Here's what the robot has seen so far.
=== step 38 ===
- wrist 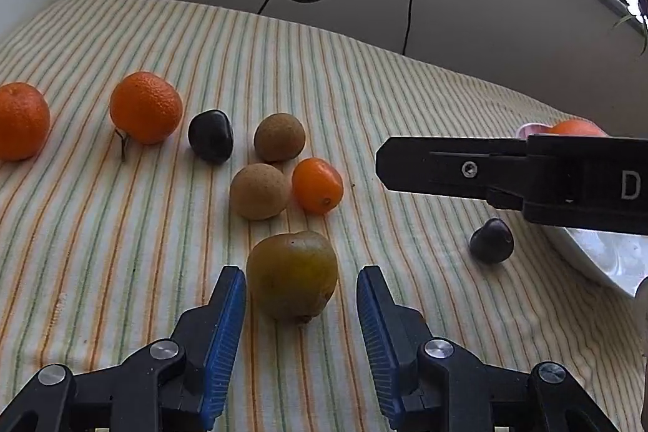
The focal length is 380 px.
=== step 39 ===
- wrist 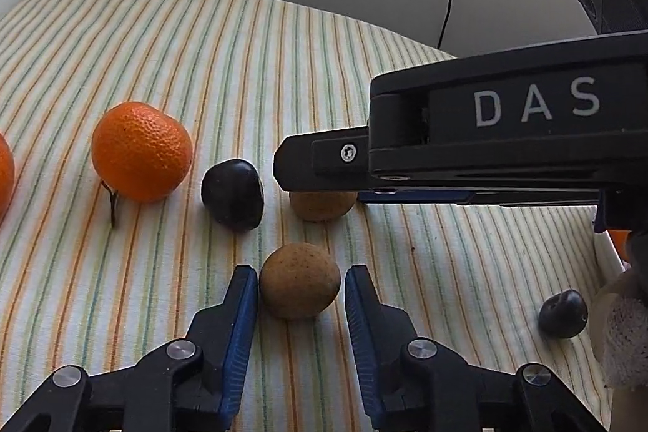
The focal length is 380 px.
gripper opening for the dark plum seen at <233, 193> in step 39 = 0.021m.
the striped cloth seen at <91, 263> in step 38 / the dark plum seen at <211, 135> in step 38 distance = 0.080m.
